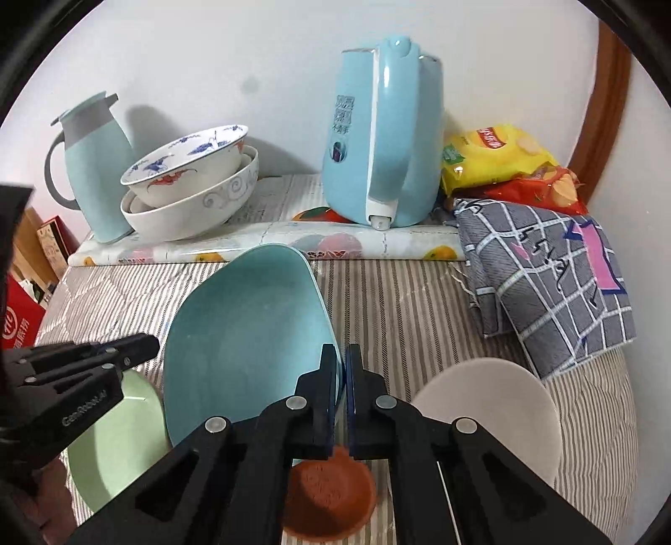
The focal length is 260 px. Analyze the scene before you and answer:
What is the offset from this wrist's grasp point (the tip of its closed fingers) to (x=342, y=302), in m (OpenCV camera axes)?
(0.000, -0.021, 0.108)

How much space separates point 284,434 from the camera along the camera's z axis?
0.06 metres

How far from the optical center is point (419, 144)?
215 millimetres

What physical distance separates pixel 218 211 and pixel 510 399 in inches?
12.33

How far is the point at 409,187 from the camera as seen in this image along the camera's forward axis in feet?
0.81

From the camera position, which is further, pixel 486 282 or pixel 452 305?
pixel 452 305

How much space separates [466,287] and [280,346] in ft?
0.64

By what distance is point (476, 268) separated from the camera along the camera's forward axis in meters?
0.22

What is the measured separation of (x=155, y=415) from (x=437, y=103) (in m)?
0.37

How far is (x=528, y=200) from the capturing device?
0.844 feet

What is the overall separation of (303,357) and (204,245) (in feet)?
0.62

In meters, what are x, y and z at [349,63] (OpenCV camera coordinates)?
(0.009, -0.215, 0.181)

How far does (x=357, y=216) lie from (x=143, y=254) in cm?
26.7

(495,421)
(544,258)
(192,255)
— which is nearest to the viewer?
(495,421)

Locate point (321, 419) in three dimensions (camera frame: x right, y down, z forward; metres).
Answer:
(-0.006, 0.041, 0.071)

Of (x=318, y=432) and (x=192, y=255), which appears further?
(x=192, y=255)

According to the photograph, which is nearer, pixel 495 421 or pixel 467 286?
pixel 495 421

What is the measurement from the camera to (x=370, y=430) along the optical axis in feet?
0.22

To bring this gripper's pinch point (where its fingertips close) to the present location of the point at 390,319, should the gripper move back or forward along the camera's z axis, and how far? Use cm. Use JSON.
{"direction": "forward", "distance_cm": 9.7}

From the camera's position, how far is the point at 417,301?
23.8cm

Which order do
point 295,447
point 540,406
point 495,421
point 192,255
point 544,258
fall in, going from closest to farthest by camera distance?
point 295,447 < point 540,406 < point 495,421 < point 544,258 < point 192,255

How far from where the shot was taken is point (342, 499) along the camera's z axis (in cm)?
13.0

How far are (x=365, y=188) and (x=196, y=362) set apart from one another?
221mm

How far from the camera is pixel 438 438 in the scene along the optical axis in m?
0.06

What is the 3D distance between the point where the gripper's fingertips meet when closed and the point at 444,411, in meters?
0.08

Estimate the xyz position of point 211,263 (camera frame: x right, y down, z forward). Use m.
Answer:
(-0.145, -0.024, 0.264)

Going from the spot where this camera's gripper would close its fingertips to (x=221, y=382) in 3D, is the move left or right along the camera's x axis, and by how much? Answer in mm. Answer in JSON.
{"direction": "left", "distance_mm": 83}
